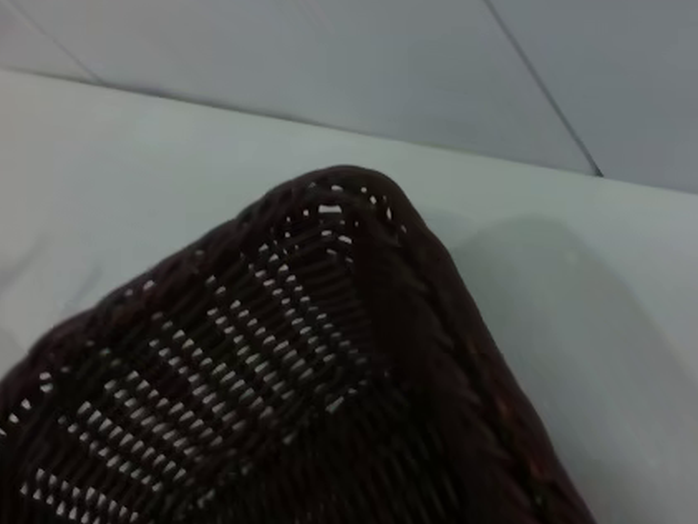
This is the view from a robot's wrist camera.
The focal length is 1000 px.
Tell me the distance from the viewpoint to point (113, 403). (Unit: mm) 397
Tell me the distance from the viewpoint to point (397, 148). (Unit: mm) 497
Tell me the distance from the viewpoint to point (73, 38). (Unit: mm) 622
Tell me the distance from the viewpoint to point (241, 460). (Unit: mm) 436
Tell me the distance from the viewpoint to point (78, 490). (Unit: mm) 408
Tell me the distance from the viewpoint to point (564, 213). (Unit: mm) 422
